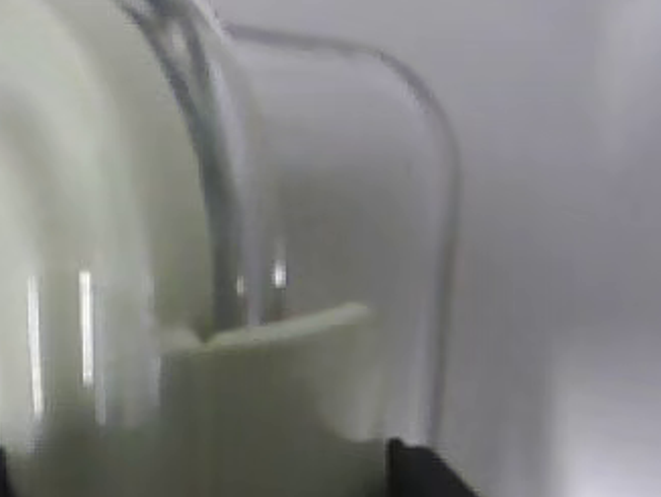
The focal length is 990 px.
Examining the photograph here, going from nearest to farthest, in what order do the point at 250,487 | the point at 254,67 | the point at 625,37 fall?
1. the point at 250,487
2. the point at 625,37
3. the point at 254,67

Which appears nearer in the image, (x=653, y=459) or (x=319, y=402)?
(x=319, y=402)

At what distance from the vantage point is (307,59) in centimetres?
16.7

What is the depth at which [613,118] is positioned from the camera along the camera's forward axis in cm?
13.5

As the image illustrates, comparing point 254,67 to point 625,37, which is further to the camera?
point 254,67

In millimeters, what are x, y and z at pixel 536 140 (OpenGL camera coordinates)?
(28, 15, -142)

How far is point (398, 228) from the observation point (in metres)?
0.161

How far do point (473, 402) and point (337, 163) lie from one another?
4.4cm

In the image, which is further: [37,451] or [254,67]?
[254,67]

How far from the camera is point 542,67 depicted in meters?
0.140

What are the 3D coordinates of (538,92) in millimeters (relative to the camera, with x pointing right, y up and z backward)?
(28, 21, -141)

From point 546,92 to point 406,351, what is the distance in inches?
1.84

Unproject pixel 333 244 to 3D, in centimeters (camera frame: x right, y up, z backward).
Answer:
(0.0, 0.1, -16.8)

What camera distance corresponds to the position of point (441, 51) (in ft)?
0.493

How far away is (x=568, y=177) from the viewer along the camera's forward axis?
0.140 m

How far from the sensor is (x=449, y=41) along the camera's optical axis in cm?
14.9

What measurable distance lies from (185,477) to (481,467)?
0.242 feet

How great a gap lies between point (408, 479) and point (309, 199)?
7.1cm

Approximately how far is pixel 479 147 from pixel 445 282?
22mm

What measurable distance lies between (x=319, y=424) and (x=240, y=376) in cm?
1.0

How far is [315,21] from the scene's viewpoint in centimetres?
16.5

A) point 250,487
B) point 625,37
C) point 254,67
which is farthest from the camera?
point 254,67

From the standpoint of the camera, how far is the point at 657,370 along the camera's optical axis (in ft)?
0.446
